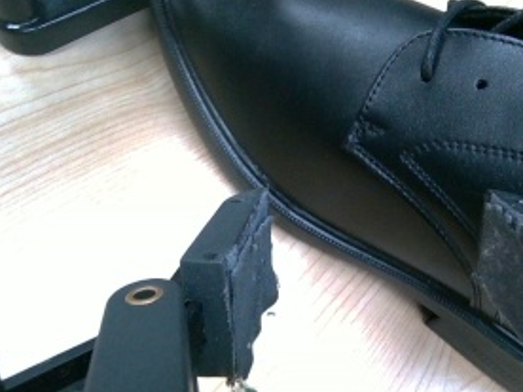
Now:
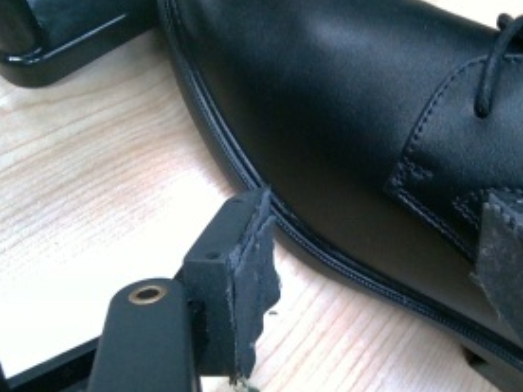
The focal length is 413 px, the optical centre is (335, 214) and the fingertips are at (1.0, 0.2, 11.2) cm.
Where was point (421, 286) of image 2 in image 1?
[381, 243]
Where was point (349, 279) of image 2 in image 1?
[315, 237]
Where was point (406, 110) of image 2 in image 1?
[363, 77]
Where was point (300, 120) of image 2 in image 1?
[272, 88]
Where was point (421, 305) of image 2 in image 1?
[383, 263]
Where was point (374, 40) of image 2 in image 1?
[339, 18]
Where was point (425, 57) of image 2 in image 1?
[382, 32]
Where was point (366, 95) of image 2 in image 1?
[329, 64]
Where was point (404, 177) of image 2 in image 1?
[360, 134]
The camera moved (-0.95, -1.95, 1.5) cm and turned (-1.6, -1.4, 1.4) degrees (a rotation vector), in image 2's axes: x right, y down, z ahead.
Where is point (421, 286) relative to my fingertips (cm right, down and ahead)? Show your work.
In image 1: (381, 243)
Lens distortion: small
Corrected for the turn = (381, 243) rotated by (1.6, 1.4, -1.4) degrees = (392, 230)
Parallax in y = 230 - 286 = -56 px
Pixels from centre = 230 - 214 = 16 px
Depth = (focal length * move down - pixels from centre * move ahead) / parallax = (413 * (-1.95) - 16 * 1.5) / (-56) = (-805.35 - 24) / (-56) = -829.35 / (-56) = 14.8 cm
Right of the camera = (x - centre x) * depth / focal length = (421 - 335) * 14.8 / 413 = 3.1 cm
Down from the camera = (y - centre y) * depth / focal length = (286 - 214) * 14.8 / 413 = 2.6 cm
Offset = (right, down, depth) - fingertips = (3.1, 2.6, 14.8) - (1.0, 0.2, 11.2) = (2.1, 2.4, 3.6) cm
Between the fingers? no
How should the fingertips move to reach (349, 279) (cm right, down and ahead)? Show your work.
In image 1: (315, 237)
Lens distortion: small
Corrected for the turn = (315, 237) rotated by (1.6, 1.4, -1.4) degrees = (326, 226)
Parallax in y = 226 - 279 = -53 px
Pixels from centre = 226 - 214 = 12 px
Depth = (focal length * move down - pixels from centre * move ahead) / parallax = (413 * (-1.95) - 12 * 1.5) / (-53) = (-805.35 - 18) / (-53) = -823.35 / (-53) = 15.5 cm
Right of the camera = (x - centre x) * depth / focal length = (349 - 335) * 15.5 / 413 = 0.5 cm
Down from the camera = (y - centre y) * depth / focal length = (279 - 214) * 15.5 / 413 = 2.4 cm
Offset = (right, down, depth) - fingertips = (0.5, 2.4, 15.5) - (1.0, 0.2, 11.2) = (-0.5, 2.2, 4.3) cm
Between the fingers? no
